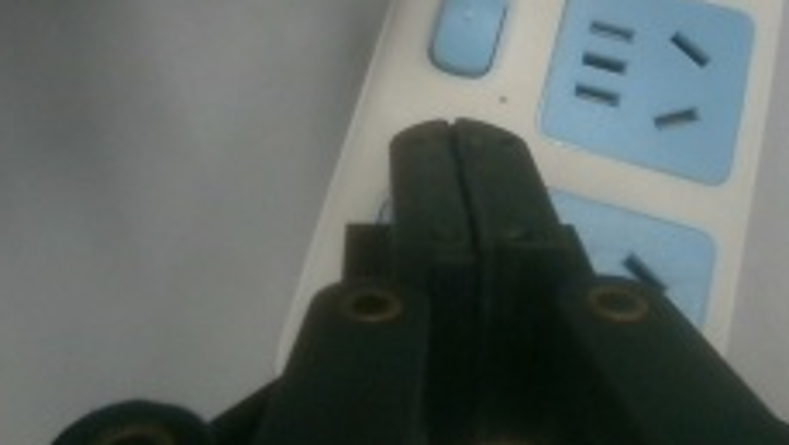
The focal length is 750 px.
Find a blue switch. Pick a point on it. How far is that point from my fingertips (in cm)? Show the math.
Where the fingertips would meet: pixel (443, 174), depth ≈ 11.2 cm
Blue switch: pixel (473, 1), depth ≈ 13.7 cm
Forward = object depth - fingertip depth = 13.7 - 11.2 = 2.5 cm
Right of the fingertips ≈ 0.7 cm
Down from the fingertips ≈ -3.0 cm
Total distance = √(forward² + right² + down²) = √(2.5² + 0.7² + (-3.0)²) = 4.0 cm
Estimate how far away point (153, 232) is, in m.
0.156
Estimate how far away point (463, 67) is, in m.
0.134
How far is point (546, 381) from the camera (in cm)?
7.6
